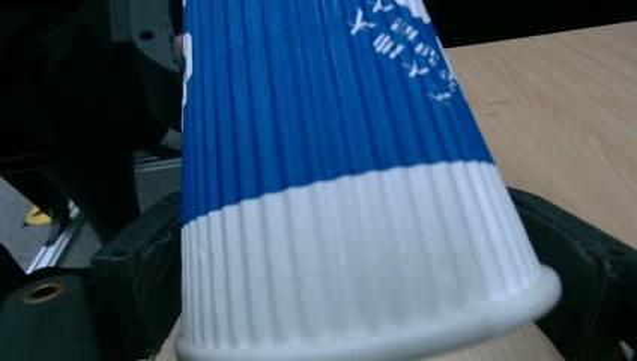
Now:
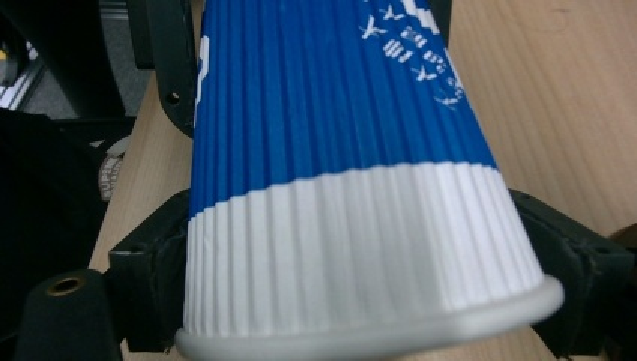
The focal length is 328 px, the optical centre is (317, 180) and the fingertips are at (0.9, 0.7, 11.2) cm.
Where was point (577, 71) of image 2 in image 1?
[515, 159]
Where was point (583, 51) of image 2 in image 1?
[516, 143]
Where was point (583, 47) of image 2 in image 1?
[515, 139]
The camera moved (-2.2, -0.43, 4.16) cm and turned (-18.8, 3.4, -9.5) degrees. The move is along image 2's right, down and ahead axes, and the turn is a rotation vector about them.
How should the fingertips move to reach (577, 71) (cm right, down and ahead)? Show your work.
Same point in image 1: (515, 159)
Lens distortion: small
With the camera's turn undone = (515, 159) rotated by (18.8, -3.4, 9.5) degrees = (510, 81)
Disparity in x = 510 - 577 = -67 px
Pixels from centre = 510 - 317 = 193 px
Depth = (focal length * move right - pixels from centre * move ahead) / disparity = (328 * (-2.2) - 193 * 4.16) / (-67) = (-721.6 - 802.88) / (-67) = -1524.48 / (-67) = 22.8 cm
Right of the camera: about 18.3 cm
Down from the camera: about -7.6 cm
From the fingertips = (right, down, depth) - fingertips = (18.3, -7.6, 22.8) - (0.9, 0.7, 11.2) = (17.4, -8.3, 11.6) cm
Between the fingers? no
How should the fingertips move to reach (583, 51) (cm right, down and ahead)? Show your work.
Same point in image 1: (516, 143)
Lens distortion: small
With the camera's turn undone = (516, 143) rotated by (18.8, -3.4, 9.5) degrees = (517, 65)
Disparity in x = 517 - 583 = -66 px
Pixels from centre = 517 - 317 = 200 px
Depth = (focal length * move right - pixels from centre * move ahead) / disparity = (328 * (-2.2) - 200 * 4.16) / (-66) = (-721.6 - 832) / (-66) = -1553.6 / (-66) = 23.5 cm
Right of the camera: about 19.3 cm
Down from the camera: about -9.3 cm
From the fingertips = (right, down, depth) - fingertips = (19.3, -9.3, 23.5) - (0.9, 0.7, 11.2) = (18.4, -10.0, 12.3) cm
Between the fingers? no
